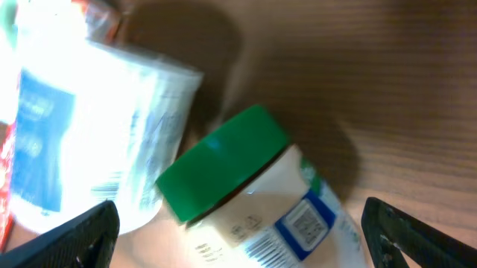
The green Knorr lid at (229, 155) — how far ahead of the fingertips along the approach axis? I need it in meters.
0.007 meters
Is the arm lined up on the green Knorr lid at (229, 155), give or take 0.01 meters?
No
